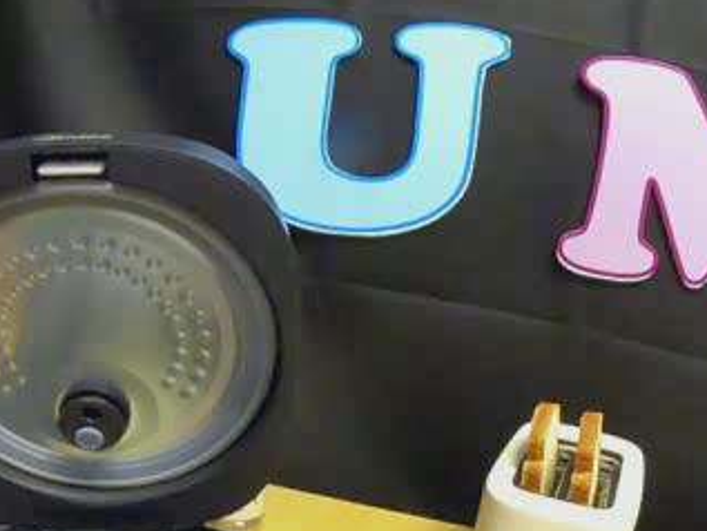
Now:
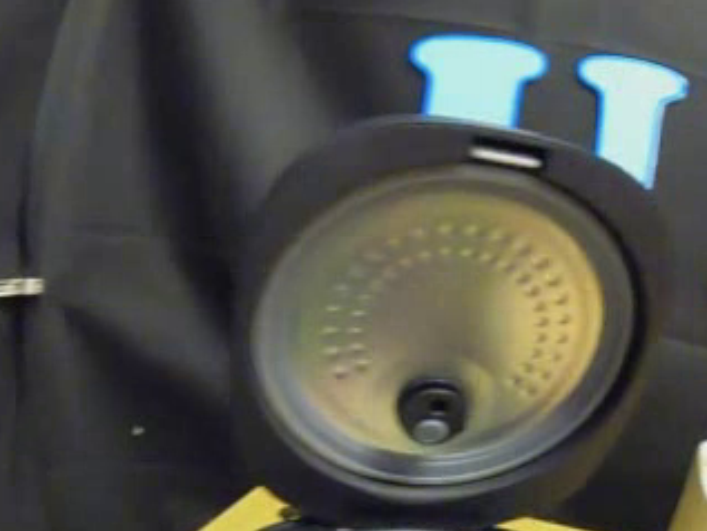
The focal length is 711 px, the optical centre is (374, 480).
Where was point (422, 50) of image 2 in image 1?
[239, 38]
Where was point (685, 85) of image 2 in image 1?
[510, 46]
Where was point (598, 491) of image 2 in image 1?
[443, 477]
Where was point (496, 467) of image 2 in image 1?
[175, 469]
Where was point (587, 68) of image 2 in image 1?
[405, 38]
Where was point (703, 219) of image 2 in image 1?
[538, 183]
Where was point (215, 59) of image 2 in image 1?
[50, 66]
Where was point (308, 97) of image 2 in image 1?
[133, 95]
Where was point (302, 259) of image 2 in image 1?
out of view
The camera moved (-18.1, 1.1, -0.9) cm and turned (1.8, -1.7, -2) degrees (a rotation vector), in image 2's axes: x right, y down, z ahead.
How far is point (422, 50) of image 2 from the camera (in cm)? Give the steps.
Match in image 1: (239, 38)
Lens distortion: too large to triangulate
Depth by eye: about 73.5 cm
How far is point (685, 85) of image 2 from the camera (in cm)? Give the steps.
Match in image 1: (510, 46)
Lens distortion: too large to triangulate
Depth by eye: about 67.0 cm
